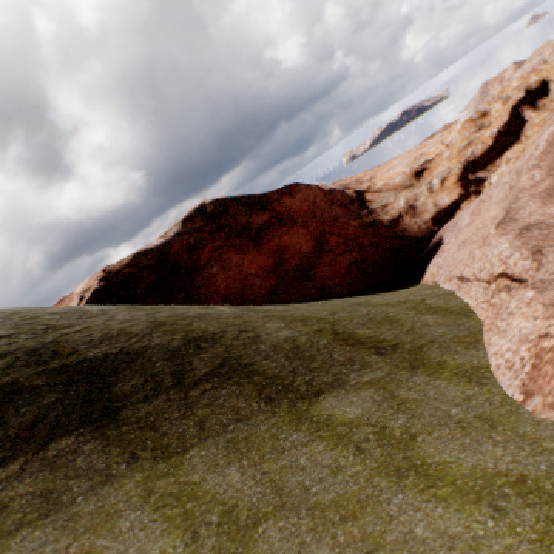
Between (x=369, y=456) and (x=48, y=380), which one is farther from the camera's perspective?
(x=48, y=380)

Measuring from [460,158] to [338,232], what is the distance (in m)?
14.0

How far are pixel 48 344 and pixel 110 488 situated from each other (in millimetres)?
5949

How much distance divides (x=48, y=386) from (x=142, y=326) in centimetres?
347

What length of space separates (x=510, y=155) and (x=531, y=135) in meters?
3.18

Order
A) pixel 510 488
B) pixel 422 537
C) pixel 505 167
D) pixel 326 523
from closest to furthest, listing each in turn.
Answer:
pixel 422 537 < pixel 510 488 < pixel 326 523 < pixel 505 167

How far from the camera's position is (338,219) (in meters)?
33.3

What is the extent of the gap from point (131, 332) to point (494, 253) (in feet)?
35.5

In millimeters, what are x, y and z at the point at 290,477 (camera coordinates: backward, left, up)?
(-8114, -240, -3488)

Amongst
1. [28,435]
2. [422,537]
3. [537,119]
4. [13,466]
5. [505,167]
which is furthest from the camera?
[537,119]

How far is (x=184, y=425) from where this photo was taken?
34.2 ft

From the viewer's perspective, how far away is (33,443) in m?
10.4

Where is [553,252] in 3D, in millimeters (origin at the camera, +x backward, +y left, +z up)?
(-12409, -6973, 557)

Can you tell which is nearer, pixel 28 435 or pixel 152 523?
pixel 152 523

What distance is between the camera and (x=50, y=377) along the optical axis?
12213 millimetres

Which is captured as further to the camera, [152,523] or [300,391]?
[300,391]

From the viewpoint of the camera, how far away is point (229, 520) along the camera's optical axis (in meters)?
7.30

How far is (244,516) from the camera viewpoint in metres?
7.32

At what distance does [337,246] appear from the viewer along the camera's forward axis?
29.5 m

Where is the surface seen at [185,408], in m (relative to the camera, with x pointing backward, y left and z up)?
(-10.95, 2.06, -3.02)

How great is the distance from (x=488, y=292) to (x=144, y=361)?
31.7 ft

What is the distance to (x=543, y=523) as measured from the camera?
206 inches

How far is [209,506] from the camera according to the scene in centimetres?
783
